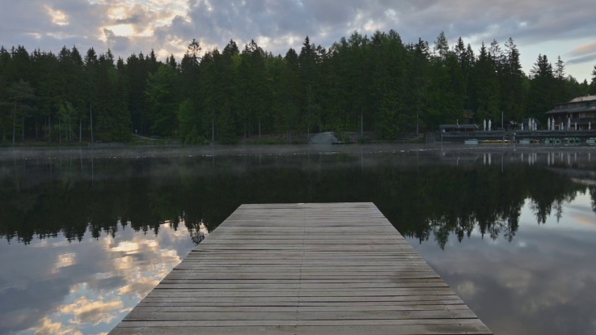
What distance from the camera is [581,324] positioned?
22.6 feet

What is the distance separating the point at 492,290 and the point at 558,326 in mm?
1587

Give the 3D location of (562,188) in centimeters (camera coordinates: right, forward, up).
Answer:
(1109, 2146, -89)

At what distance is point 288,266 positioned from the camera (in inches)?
288

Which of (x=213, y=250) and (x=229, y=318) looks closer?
(x=229, y=318)

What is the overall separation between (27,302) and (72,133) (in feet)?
243

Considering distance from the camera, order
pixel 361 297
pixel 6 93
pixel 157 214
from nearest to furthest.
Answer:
1. pixel 361 297
2. pixel 157 214
3. pixel 6 93

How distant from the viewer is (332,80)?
242 ft

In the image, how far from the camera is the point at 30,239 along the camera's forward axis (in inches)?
503

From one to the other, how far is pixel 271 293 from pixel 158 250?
6159 millimetres

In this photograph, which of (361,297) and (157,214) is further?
(157,214)

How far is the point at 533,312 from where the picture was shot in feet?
24.1

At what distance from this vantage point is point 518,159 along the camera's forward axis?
40986 millimetres

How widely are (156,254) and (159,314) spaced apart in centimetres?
603

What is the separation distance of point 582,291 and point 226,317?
6136 mm

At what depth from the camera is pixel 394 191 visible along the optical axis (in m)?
20.7

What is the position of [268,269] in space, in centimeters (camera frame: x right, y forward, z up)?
(-40, 716, -142)

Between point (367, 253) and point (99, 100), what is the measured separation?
7420 cm

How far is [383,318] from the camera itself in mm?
5135

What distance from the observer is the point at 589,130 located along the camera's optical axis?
7069cm

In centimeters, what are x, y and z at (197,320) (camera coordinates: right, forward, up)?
(-99, 510, -151)

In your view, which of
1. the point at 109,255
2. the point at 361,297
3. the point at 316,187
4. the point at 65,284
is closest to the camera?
the point at 361,297
